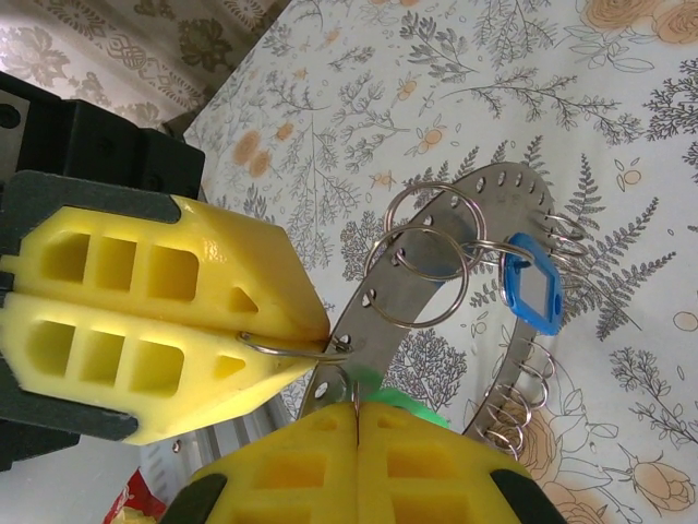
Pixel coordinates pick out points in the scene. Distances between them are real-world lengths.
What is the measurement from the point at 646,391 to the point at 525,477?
151 mm

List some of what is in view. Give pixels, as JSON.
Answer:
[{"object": "bright green plastic-headed key", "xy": [398, 402]}, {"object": "blue-headed key", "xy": [531, 293]}, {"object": "thin wire split ring", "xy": [286, 352]}, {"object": "flat grey toothed metal keyring", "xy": [507, 186]}]

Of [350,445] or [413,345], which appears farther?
[413,345]

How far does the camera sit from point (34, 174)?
88 mm

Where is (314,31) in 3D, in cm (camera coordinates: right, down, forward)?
(-3.9, -23.8, 43.7)

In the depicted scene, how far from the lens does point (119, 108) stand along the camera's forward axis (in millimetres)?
563

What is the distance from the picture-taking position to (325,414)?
3.28 inches

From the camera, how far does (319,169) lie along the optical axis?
0.353m

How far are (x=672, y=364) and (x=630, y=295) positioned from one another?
0.106 ft

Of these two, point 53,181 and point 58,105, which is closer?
point 53,181

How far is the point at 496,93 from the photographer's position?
0.273 meters

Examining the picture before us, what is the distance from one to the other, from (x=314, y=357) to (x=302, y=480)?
2.2cm

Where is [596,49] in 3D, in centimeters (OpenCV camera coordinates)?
(14.0, -12.2, 24.2)

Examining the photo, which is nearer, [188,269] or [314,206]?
[188,269]

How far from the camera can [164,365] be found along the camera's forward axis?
3.41 inches

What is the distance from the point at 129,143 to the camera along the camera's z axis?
132 millimetres

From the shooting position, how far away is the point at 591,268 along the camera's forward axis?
204 mm

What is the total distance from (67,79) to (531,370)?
604 millimetres
